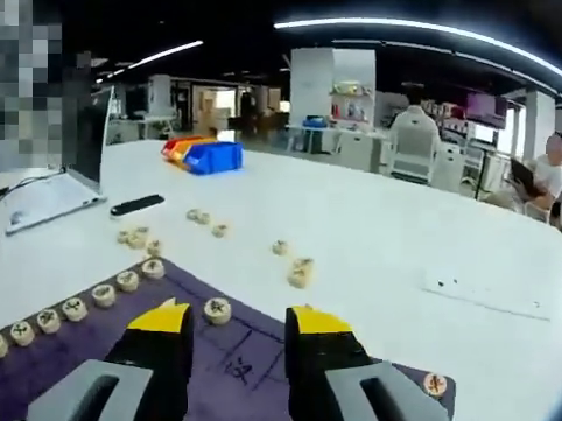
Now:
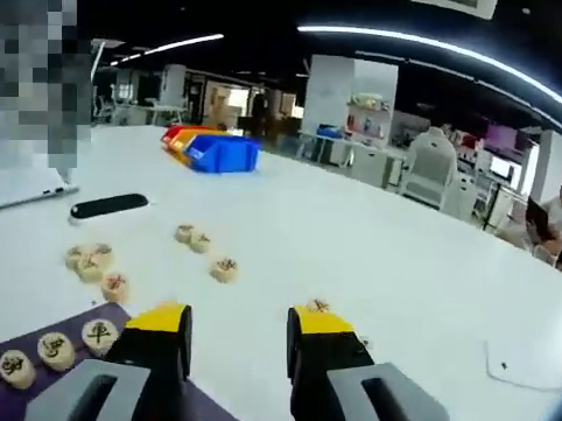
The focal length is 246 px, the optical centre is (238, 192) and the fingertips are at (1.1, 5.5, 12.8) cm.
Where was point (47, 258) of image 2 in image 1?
[99, 245]
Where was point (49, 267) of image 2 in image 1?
[102, 250]
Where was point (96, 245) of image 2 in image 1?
[136, 228]
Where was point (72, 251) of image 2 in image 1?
[121, 233]
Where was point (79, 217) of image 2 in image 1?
[118, 214]
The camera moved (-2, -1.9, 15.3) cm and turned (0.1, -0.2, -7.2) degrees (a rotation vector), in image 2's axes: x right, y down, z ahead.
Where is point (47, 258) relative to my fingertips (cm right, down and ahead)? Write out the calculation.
Match in image 1: (99, 245)
Lens distortion: too large to triangulate
Depth ≈ 19.7 cm
Right of the camera ≈ -20.5 cm
Down from the camera ≈ 7.0 cm
From the fingertips = (right, down, depth) - fingertips = (-20.5, 7.0, 19.7) - (1.1, 5.5, 12.8) = (-21.6, 1.5, 6.9) cm
Would closing now pinch that exact spot? no
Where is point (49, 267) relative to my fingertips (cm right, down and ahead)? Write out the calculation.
Match in image 1: (102, 250)
Lens distortion: too large to triangulate
Depth ≈ 18.6 cm
Right of the camera ≈ -19.2 cm
Down from the camera ≈ 7.6 cm
From the fingertips = (right, down, depth) - fingertips = (-19.2, 7.6, 18.6) - (1.1, 5.5, 12.8) = (-20.3, 2.1, 5.8) cm
Would closing now pinch that exact spot? no
